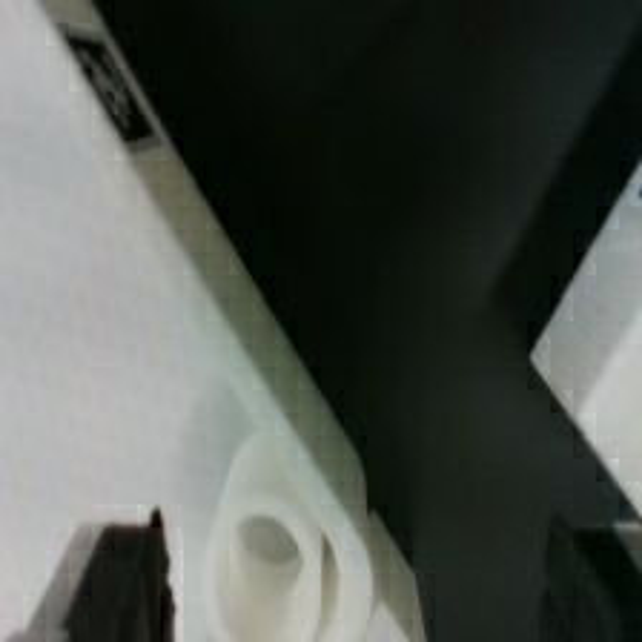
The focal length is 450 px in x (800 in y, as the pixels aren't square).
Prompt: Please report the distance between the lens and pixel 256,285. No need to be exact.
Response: 14 centimetres

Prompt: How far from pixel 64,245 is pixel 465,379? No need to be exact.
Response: 13 centimetres

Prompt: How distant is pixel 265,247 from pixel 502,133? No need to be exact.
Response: 8 centimetres

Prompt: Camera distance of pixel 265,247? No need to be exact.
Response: 14 centimetres

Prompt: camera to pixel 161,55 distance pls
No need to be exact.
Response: 13 centimetres

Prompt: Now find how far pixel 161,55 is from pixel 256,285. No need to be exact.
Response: 5 centimetres

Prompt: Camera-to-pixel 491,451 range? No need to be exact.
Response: 15 centimetres

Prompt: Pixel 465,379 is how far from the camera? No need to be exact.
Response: 15 centimetres

